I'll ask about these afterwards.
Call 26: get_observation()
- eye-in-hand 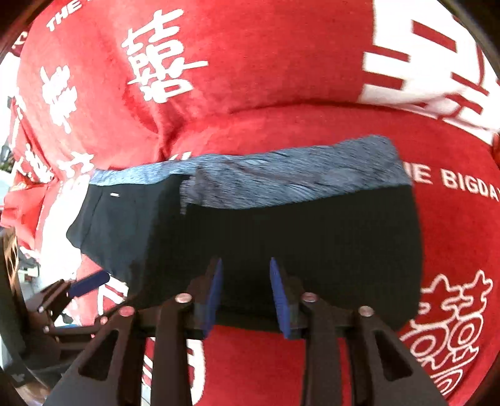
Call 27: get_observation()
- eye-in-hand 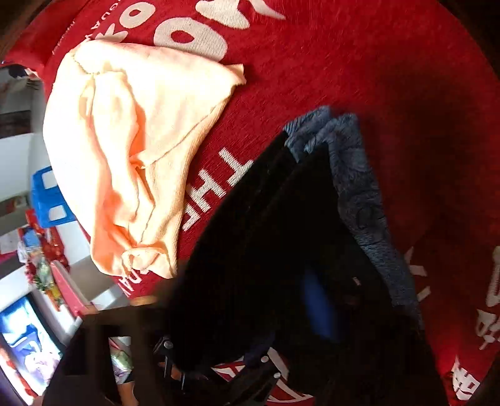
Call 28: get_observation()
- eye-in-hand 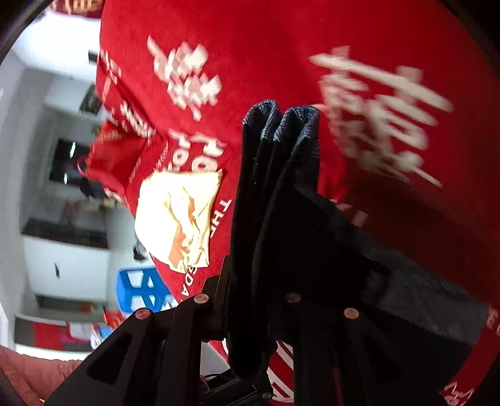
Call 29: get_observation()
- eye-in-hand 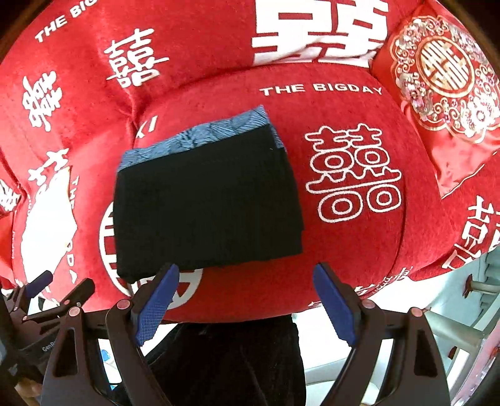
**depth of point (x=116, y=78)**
roughly 0.31 metres

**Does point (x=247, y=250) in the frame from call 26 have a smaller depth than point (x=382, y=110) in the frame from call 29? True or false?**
true

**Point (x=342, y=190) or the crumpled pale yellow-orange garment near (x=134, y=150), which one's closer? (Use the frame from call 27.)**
point (x=342, y=190)

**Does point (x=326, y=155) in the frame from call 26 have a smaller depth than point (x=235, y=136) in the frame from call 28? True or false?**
true

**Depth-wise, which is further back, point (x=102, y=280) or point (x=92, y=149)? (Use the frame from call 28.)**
point (x=102, y=280)

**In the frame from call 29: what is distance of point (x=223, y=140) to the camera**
roughly 0.25 metres

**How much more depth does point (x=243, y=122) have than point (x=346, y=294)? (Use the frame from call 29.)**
roughly 0.15 metres

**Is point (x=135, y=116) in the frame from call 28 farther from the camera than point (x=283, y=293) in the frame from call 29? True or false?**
true

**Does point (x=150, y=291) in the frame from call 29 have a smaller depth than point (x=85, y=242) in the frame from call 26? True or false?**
true

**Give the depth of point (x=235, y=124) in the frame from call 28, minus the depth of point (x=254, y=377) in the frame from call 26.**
0.21 metres

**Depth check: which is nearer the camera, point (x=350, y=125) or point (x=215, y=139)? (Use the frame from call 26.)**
point (x=350, y=125)

